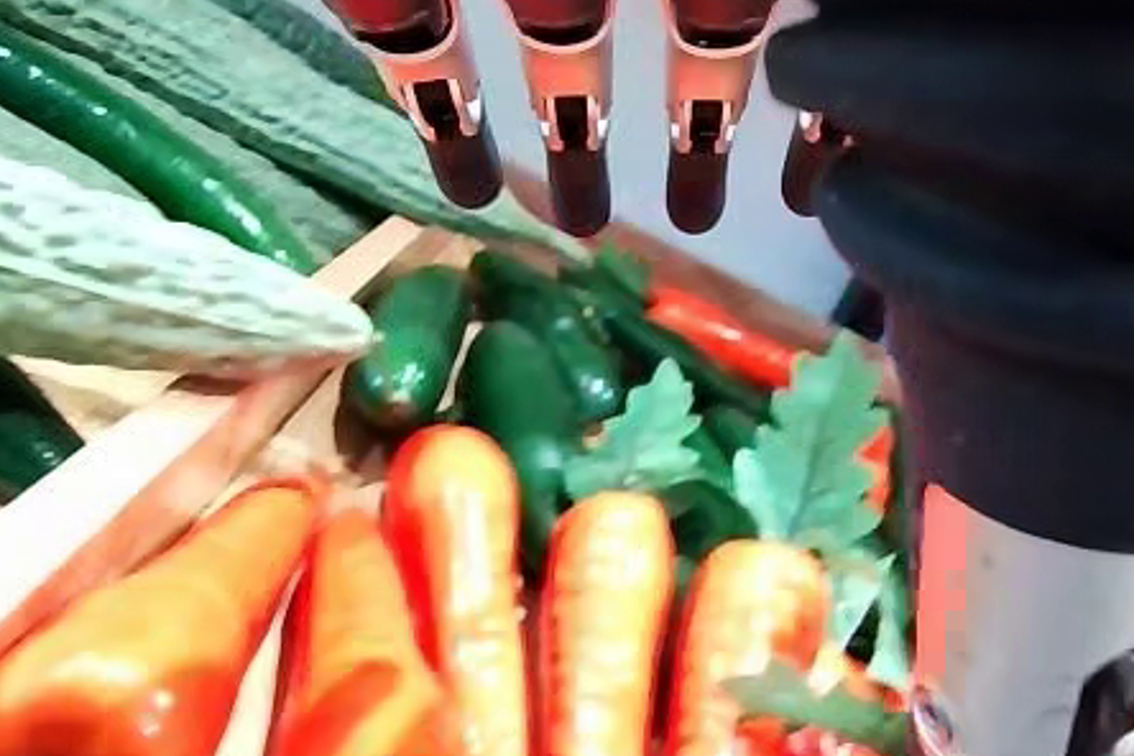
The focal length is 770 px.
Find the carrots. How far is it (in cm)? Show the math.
Position in the image: (591, 667)
Edges: (537, 735), (646, 749)
Size in pixels = √((646 − 537)² + (749 − 735)²) = 110 px
True size ≈ 3.1 cm
Distance from the camera = focal length × true size / size in pixels = 770 × 3.1 / 110 = 21.7 cm
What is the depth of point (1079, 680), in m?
0.08
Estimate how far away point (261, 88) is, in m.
0.38
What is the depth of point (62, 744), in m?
0.12
